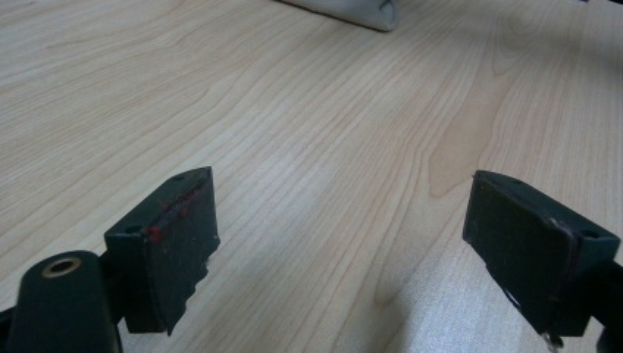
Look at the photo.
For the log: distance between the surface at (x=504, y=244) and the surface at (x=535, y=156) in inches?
4.7 inches.

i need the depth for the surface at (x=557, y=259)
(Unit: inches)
2.6 inches.

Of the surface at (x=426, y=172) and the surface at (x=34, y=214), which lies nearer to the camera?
The surface at (x=34, y=214).

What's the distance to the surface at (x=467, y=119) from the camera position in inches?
7.3 inches.

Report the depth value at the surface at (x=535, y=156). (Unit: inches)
6.7 inches.

